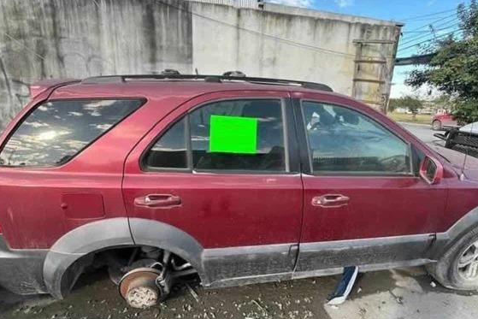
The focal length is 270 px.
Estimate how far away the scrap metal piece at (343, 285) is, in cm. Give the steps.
Edge pixels: (355, 266), (334, 306)
Real span ≈ 38.4 cm
Span in the image = √((355 - 334)² + (306 - 266)²) = 45 px
Distance from the camera = focal length × real span / span in the image = 270 × 38.4 / 45 = 230.4 cm
